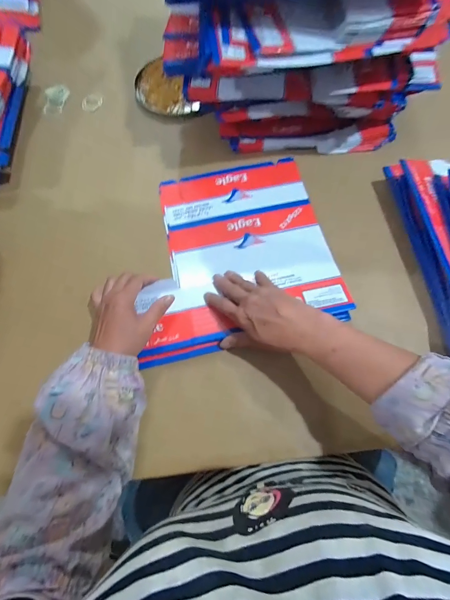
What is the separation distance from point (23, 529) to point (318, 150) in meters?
0.645

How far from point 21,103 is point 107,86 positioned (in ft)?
0.536

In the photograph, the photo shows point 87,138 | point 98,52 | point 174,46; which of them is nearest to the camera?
point 174,46

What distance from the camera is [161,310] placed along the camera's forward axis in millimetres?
382

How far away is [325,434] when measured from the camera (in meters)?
0.368

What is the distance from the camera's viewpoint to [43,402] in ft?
1.017

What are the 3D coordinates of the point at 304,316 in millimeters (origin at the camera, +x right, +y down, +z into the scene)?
(89, 19, 324)

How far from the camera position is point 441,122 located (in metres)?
0.524

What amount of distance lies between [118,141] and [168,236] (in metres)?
0.225

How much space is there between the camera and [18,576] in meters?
0.244

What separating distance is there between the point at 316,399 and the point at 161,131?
52.8 centimetres

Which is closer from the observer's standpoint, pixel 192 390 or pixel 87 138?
pixel 192 390

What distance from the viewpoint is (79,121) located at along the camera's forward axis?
549mm

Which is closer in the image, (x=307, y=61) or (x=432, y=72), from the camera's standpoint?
(x=307, y=61)

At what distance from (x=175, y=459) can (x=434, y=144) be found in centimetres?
66.3

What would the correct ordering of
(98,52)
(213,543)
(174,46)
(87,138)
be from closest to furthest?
(213,543) → (174,46) → (87,138) → (98,52)

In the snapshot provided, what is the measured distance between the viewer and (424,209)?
425 mm

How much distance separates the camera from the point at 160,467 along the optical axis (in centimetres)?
37.8

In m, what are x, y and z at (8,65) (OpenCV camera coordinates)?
(-0.363, -0.394, 0.489)

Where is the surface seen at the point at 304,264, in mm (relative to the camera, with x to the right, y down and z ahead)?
(122, -54, 443)

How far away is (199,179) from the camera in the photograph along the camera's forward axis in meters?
0.505

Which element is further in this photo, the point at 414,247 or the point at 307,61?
the point at 414,247

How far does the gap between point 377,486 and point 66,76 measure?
2.931 ft
